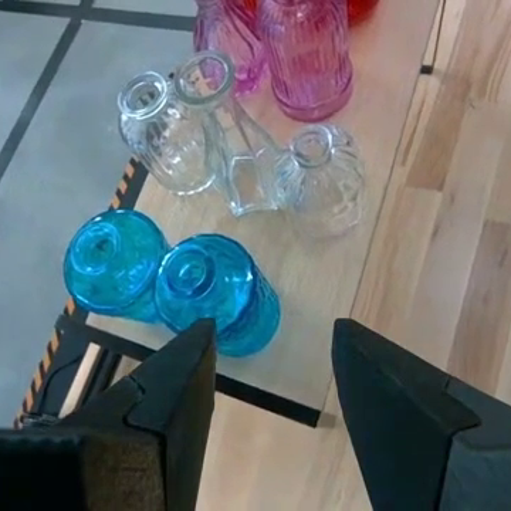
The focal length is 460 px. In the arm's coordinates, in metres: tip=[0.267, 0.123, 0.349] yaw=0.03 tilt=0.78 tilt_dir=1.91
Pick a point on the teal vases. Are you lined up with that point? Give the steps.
Teal vases: at (209, 290)
Spot straight below the gripper: (361, 418)
Offset right in the picture ~ -0.061 m
Offset up in the picture ~ 0.055 m
Picture right, in the arm's axes = (cos(yaw), sin(yaw)) = (cos(0.03), sin(0.03)) = (1.000, 0.030)
Picture up, in the arm's axes = (-sin(yaw), cos(yaw)) = (-0.030, 1.000)
Move = offset right * picture right + offset up * picture up = -0.061 * (1.000, 0.030) + 0.055 * (-0.030, 1.000) = (-0.063, 0.053) m
Target = tip + move = (0.267, 0.123) + (-0.063, 0.053) = (0.204, 0.176) m
Distance to move = sqrt((-0.063)**2 + 0.053**2) = 0.082 m
Lined up (within 0.02 m)? 0.082 >= 0.02, so no
